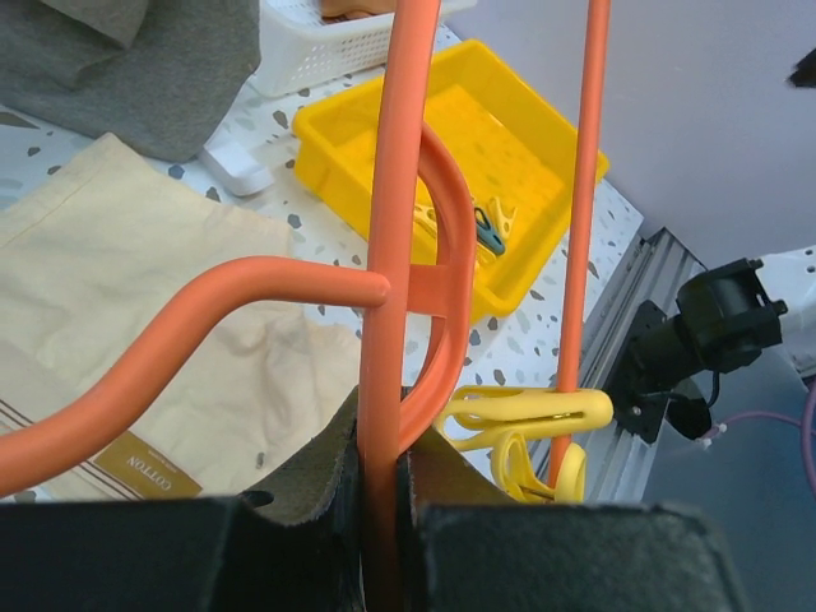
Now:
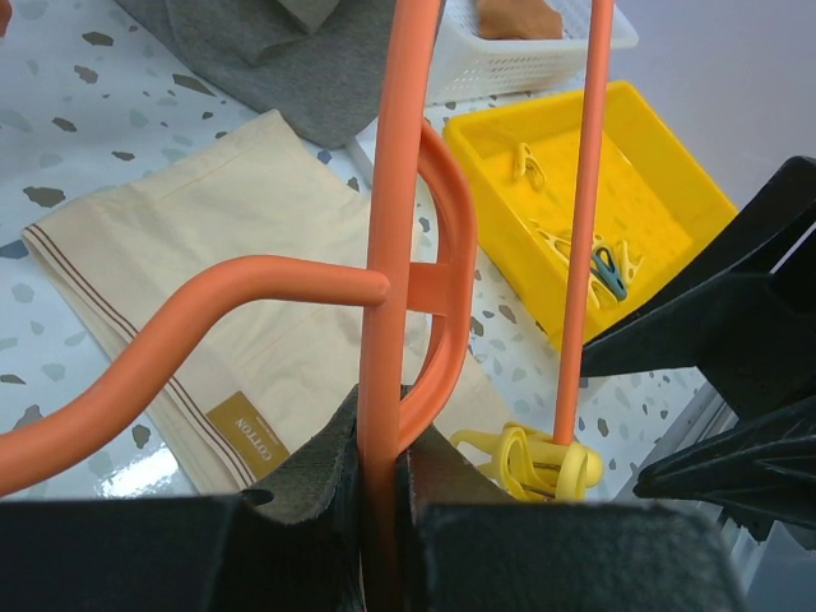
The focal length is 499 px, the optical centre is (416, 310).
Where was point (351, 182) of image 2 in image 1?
[209, 194]
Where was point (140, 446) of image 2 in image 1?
hidden
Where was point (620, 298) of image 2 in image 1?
[499, 253]
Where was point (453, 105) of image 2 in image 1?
[306, 92]
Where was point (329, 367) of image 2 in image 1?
[217, 384]
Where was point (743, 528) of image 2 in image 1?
[636, 436]
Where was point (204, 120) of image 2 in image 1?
[31, 157]
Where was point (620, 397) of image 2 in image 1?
[512, 345]
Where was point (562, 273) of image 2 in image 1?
[432, 244]
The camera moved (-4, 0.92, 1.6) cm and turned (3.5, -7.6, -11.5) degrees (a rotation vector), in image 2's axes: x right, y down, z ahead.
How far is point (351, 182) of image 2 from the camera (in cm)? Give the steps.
In image 1: (209, 194)
Lens distortion: small
Corrected for the turn = (209, 194) rotated by (-3.5, 7.6, 11.5) degrees = (307, 199)
Disparity in x = 307 − 351 = -44 px
Pixels from centre = 307 − 416 = -109 px
Depth = (focal length × move right − pixels from centre × move ahead) / disparity = (499 × (-4) − (-109) × 1.6) / (-44) = (-1996 − (-174.4)) / (-44) = -1821.6 / (-44) = 41.4 cm
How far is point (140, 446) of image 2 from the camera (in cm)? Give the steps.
In image 1: hidden, so can't triangulate
Depth by eye ≈ 25.6 cm
